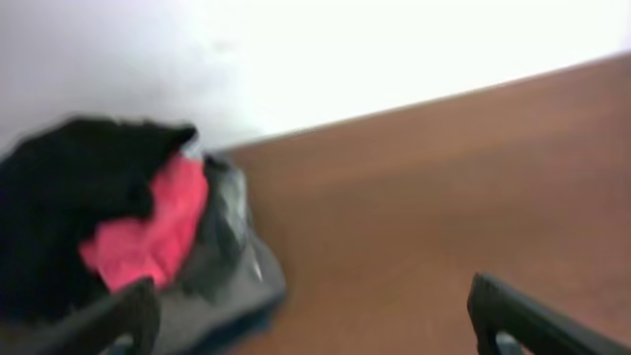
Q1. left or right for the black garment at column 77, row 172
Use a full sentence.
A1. Relative to the end effector, the black garment at column 77, row 172 falls on the left.

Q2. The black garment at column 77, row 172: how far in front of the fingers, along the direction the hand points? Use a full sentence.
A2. Only counting the approach direction, the black garment at column 77, row 172 is forward of the fingertip plane by 19.6 centimeters.

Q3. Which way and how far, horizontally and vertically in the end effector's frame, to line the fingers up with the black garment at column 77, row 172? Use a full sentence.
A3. The alignment correction needed for the black garment at column 77, row 172 in the gripper's frame is 22.2 centimeters to the left and 5.2 centimeters down.

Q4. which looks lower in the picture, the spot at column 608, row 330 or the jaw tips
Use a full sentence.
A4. In the picture, the spot at column 608, row 330 appears lower than the jaw tips.

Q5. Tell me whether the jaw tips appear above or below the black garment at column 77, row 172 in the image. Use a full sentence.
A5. In the image, the jaw tips are below the black garment at column 77, row 172.

